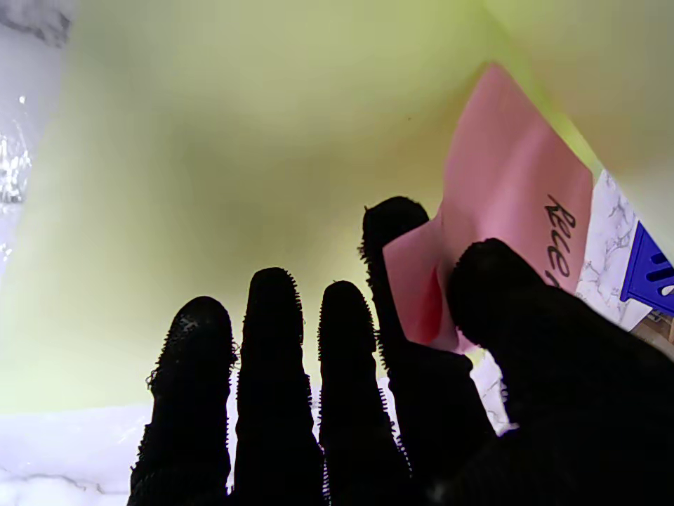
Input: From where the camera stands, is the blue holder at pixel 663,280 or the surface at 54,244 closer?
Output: the surface at 54,244
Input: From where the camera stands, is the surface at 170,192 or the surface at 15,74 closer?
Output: the surface at 15,74
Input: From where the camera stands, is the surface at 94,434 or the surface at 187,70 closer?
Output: the surface at 187,70
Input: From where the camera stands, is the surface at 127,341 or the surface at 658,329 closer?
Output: the surface at 127,341
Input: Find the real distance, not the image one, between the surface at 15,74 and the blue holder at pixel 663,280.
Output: 50.7 cm
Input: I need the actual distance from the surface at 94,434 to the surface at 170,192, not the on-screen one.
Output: 11.4 cm
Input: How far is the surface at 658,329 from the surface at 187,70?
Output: 77.4 cm
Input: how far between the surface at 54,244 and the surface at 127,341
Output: 4.9 cm
